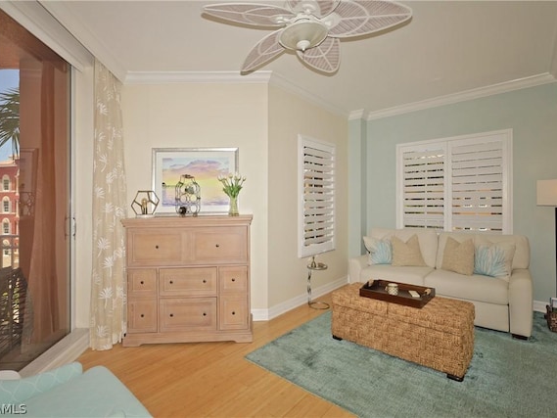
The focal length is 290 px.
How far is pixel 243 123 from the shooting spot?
11.4 feet

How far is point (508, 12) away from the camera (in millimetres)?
2414

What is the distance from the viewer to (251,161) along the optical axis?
3.50 meters

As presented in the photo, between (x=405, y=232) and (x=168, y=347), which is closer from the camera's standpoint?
(x=168, y=347)

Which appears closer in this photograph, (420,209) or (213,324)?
(213,324)

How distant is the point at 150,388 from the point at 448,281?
3248mm

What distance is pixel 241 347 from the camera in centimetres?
285

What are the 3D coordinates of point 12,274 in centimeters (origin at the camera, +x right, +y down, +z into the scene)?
(-208, 51, 218)

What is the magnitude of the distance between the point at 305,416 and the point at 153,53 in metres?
3.46

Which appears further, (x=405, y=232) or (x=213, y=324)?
(x=405, y=232)

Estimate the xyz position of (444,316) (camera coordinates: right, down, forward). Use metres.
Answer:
(1.34, 0.87, 2.37)

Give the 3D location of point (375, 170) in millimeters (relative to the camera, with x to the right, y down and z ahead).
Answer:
(1680, -666, 5068)

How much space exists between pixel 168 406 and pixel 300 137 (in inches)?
129

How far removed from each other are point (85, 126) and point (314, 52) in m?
2.47

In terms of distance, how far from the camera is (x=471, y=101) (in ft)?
13.7

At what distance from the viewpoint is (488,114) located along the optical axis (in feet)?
13.4

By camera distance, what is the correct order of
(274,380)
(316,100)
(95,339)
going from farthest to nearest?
(316,100) → (95,339) → (274,380)

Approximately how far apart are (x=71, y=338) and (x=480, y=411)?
3.47 meters

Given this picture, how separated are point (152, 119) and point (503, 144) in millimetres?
4571

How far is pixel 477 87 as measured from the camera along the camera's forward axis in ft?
13.0

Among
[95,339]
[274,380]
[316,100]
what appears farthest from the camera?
[316,100]

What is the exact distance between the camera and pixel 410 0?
88.5 inches

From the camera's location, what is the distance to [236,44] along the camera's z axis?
281 centimetres
